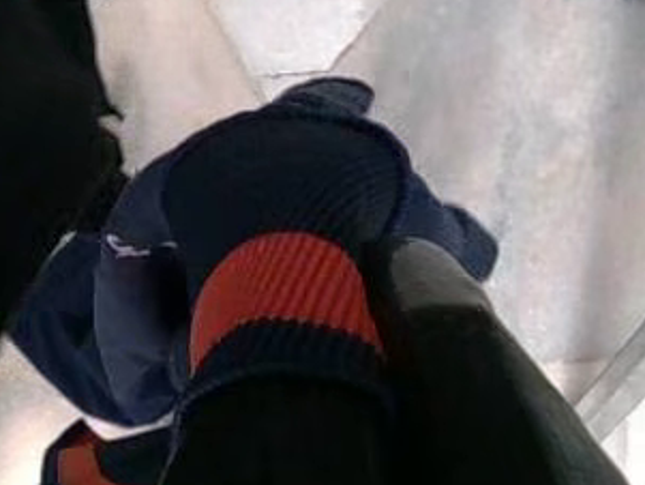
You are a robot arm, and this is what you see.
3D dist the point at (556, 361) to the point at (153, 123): 0.351 metres
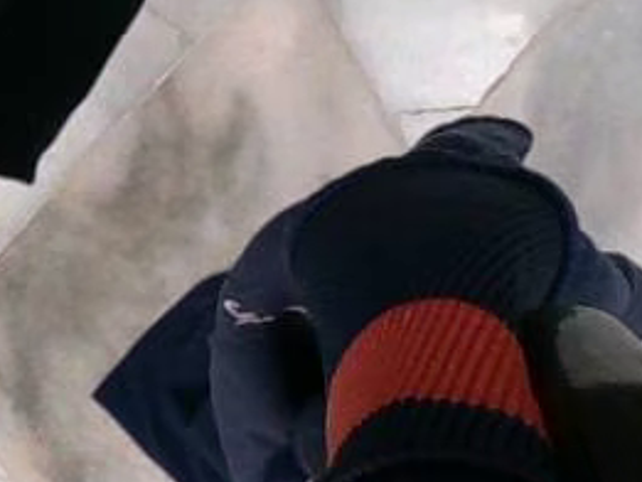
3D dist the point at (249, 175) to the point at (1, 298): 0.190 metres
